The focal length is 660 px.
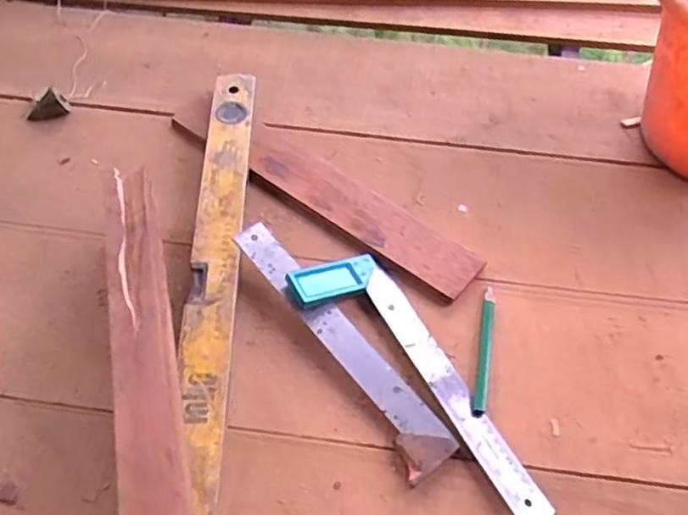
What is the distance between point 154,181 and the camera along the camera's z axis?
0.754 m

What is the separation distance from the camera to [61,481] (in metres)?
0.570

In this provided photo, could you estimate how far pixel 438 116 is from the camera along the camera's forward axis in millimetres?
830

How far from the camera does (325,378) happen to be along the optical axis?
0.627 metres

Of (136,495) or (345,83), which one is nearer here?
(136,495)

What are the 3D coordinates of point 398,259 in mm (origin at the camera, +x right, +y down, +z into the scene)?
(57, 2, 701)

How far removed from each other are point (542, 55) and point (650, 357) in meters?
0.470

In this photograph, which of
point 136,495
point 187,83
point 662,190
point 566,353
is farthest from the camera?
point 187,83

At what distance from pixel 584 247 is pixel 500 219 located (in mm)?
94

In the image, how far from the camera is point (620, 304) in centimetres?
68.7

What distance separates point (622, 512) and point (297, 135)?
20.75 inches

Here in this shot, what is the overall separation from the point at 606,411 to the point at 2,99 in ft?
2.604

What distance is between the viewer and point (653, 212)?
2.456ft

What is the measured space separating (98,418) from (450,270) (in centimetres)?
37.0

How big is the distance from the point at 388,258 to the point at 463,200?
12.5cm

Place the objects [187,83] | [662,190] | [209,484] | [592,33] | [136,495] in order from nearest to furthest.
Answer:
[136,495], [209,484], [662,190], [187,83], [592,33]

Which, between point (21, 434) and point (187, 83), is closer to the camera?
point (21, 434)

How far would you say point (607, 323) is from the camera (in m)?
0.675

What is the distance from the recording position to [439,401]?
24.08 inches

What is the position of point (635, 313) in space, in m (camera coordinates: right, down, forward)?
(0.300, 0.058, 0.681)

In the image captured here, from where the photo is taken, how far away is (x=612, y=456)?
59.4 cm

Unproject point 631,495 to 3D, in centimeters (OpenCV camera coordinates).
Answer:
(24.9, 20.6, 57.3)

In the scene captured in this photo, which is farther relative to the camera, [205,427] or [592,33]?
[592,33]
